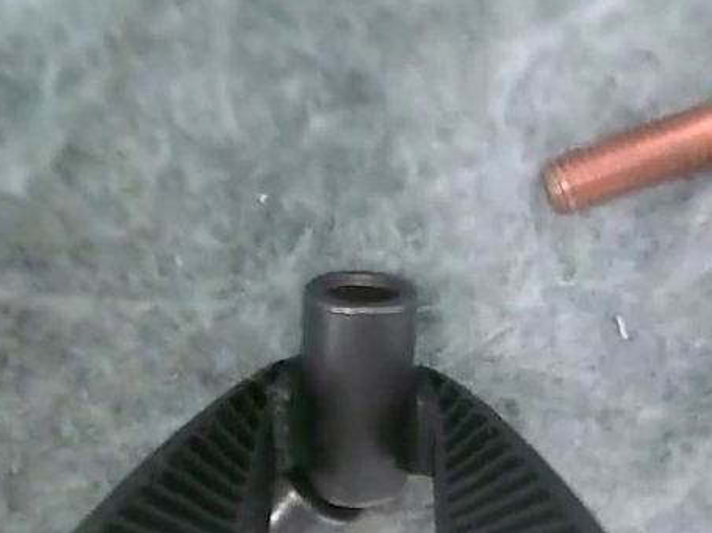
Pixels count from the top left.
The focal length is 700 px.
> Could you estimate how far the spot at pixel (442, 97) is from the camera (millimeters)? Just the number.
112
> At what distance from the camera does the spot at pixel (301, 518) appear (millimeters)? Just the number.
115
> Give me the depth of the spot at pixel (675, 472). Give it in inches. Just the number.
5.0
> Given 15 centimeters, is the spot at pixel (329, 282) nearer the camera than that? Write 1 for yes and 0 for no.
1
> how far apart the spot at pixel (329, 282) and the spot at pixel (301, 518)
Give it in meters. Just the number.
0.039
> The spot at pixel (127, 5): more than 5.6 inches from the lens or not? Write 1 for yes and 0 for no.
0
